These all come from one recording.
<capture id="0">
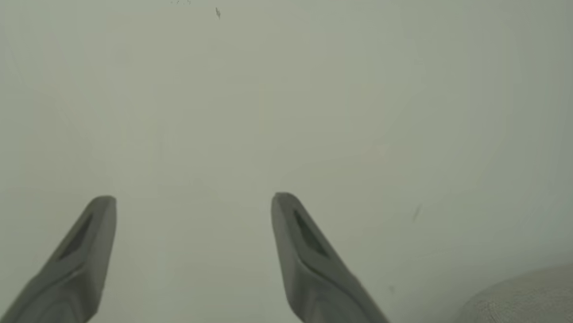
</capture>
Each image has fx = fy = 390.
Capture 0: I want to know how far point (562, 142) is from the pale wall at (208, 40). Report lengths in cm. 35.3 cm.
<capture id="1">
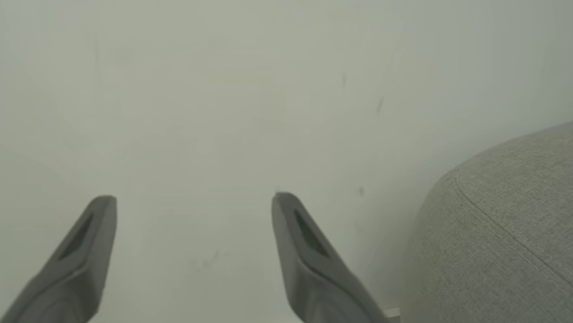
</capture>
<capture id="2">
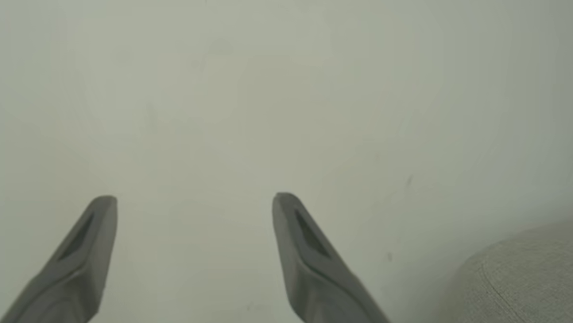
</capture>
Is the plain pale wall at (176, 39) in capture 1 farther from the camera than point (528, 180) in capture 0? No.
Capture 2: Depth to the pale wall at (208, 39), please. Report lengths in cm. 38.7 cm.
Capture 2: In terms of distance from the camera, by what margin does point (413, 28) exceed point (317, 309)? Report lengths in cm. 32.6 cm.
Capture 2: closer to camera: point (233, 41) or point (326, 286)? Point (326, 286).
